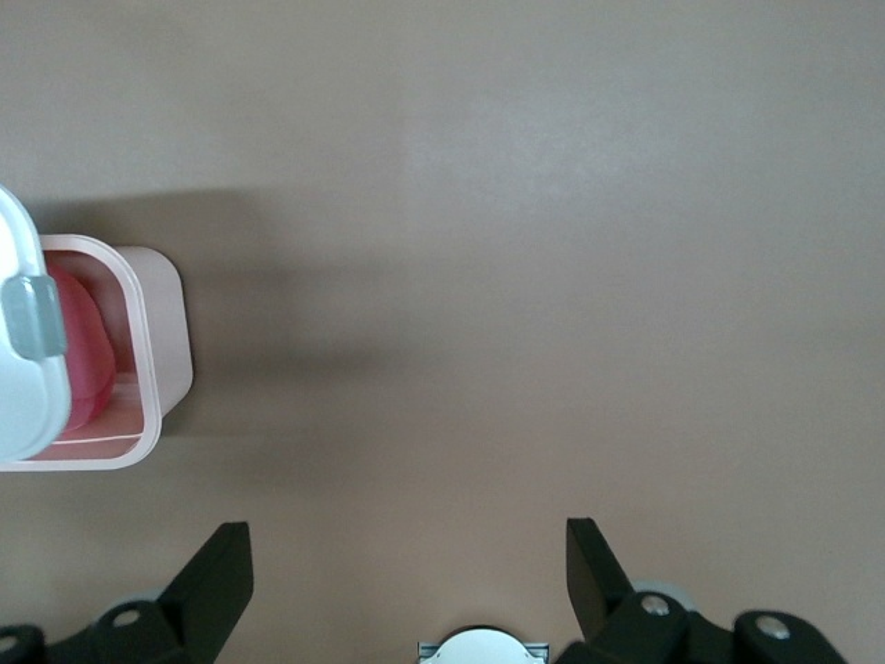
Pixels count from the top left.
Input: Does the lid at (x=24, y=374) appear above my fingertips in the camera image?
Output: yes
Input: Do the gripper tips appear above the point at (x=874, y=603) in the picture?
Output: yes
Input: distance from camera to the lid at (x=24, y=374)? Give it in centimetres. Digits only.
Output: 42
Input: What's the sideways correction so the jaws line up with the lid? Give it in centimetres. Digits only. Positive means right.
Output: -32
